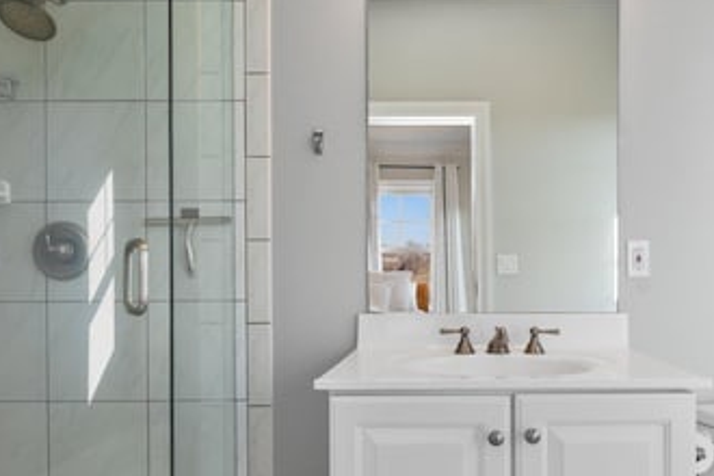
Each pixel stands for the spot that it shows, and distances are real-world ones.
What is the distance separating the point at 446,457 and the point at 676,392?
46 cm

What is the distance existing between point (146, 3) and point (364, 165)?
0.65 m

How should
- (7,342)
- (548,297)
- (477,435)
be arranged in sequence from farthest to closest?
1. (548,297)
2. (7,342)
3. (477,435)

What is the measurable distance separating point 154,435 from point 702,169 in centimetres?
156

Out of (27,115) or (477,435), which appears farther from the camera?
(27,115)

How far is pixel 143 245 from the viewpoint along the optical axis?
1667mm

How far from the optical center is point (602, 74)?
1.90 metres

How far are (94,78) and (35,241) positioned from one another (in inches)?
14.8

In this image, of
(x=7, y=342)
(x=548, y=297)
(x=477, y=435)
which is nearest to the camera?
(x=477, y=435)

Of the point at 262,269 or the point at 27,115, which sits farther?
the point at 262,269

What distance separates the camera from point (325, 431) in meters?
1.95

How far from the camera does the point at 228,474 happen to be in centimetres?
191

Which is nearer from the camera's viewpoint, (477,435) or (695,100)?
(477,435)

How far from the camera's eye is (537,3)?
1.94 metres

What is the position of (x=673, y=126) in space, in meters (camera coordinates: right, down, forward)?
(0.88, -0.31, 1.88)

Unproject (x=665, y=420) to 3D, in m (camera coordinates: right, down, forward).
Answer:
(0.59, 0.35, 1.27)

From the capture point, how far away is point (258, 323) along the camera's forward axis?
197cm

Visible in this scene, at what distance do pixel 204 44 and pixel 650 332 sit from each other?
4.59 ft

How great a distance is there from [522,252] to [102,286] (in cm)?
105

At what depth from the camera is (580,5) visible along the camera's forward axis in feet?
6.29

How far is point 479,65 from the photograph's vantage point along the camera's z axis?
6.40 ft

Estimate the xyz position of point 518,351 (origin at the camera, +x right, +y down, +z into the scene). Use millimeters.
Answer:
(427, 299, 1807)

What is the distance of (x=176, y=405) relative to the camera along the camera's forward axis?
169 centimetres
